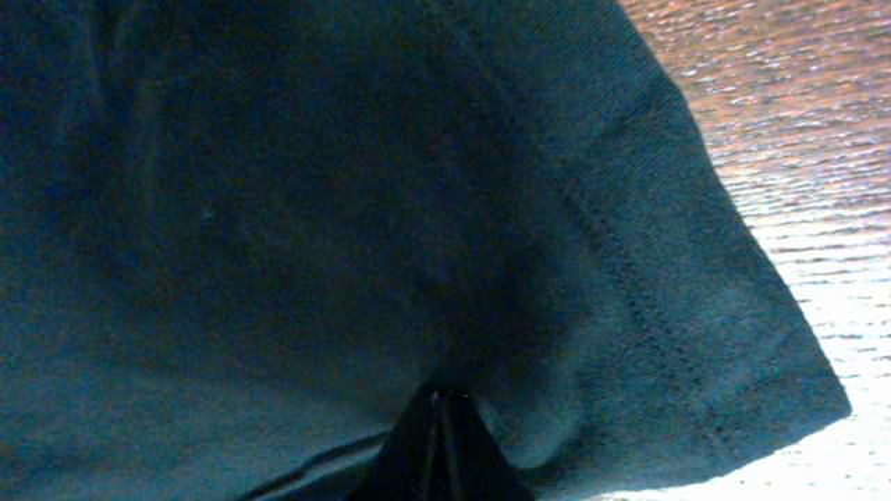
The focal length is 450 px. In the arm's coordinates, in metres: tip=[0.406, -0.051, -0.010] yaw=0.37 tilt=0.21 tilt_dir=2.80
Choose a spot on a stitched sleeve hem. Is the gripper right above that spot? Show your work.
Stitched sleeve hem: pixel (724, 348)
Where the gripper would land: (442, 407)
Error right in the picture ≈ 0.051 m
Error up in the picture ≈ 0.021 m
Picture right, in the arm's axes = (cos(yaw), sin(yaw)) = (cos(0.37), sin(0.37)) = (0.932, 0.362)
Picture up, in the arm's axes = (-sin(yaw), cos(yaw)) = (-0.362, 0.932)
Move = error right × picture right + error up × picture up = 0.051 × (0.932, 0.362) + 0.021 × (-0.362, 0.932) = (0.040, 0.038) m
Goal = tip + move = (0.406, -0.051) + (0.040, 0.038) = (0.446, -0.013) m
Length of the move = √(0.040² + 0.038²) = 0.055 m
Lined up (within 0.02 m)? 0.055 ≥ 0.02, so no
